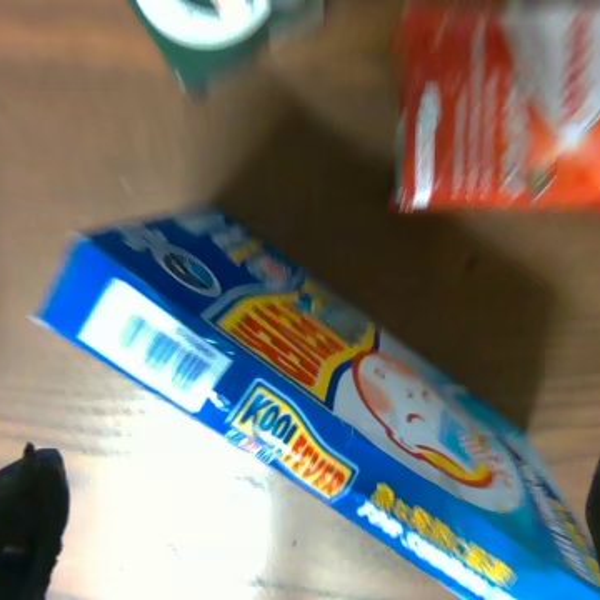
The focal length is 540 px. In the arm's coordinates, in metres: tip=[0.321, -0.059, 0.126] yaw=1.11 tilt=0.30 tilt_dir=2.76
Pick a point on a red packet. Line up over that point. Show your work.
Red packet: pixel (529, 74)
Where the gripper would land: (330, 418)
Gap right in the picture ≈ 0.064 m
Gap up in the picture ≈ 0.098 m
Picture right, in the arm's axes = (cos(yaw), sin(yaw)) = (cos(1.11), sin(1.11)) = (0.445, 0.896)
Picture up, in the arm's axes = (-sin(yaw), cos(yaw)) = (-0.896, 0.445)
Move = gap right × picture right + gap up × picture up = 0.064 × (0.445, 0.896) + 0.098 × (-0.896, 0.445) = (-0.059, 0.101) m
New position = tip + move = (0.321, -0.059) + (-0.059, 0.101) = (0.262, 0.042) m
Distance to move = √((-0.059)² + 0.101²) = 0.117 m
Already lined up (within 0.02 m)? 0.117 ≥ 0.02, so no
